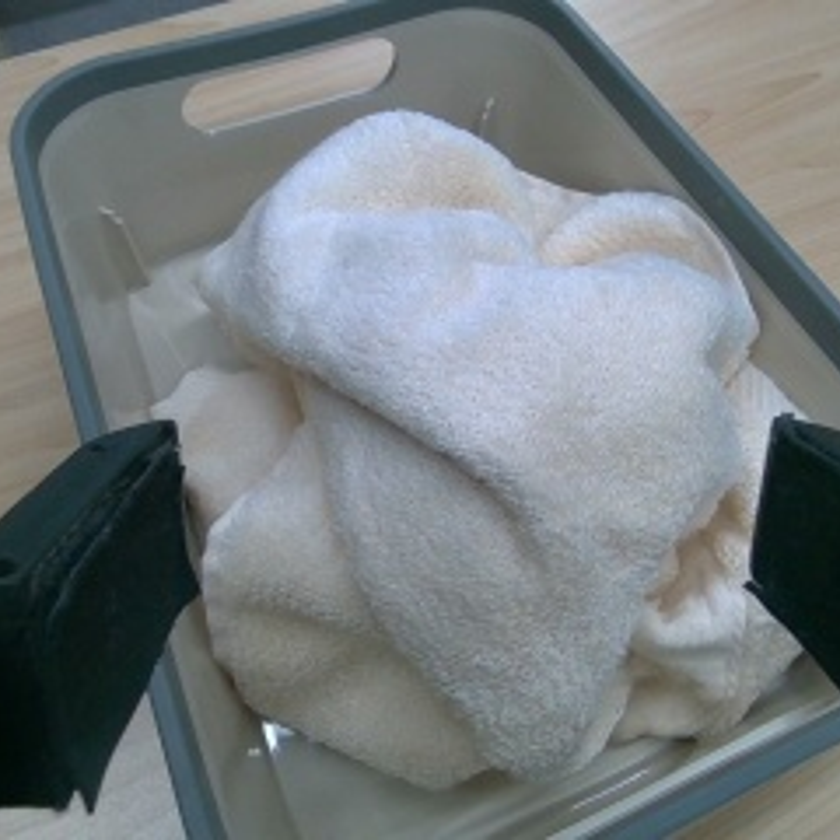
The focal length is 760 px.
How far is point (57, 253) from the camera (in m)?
0.214
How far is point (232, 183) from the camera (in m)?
0.304
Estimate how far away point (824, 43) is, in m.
0.405
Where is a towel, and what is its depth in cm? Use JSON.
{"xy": [491, 351], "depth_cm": 16.0}
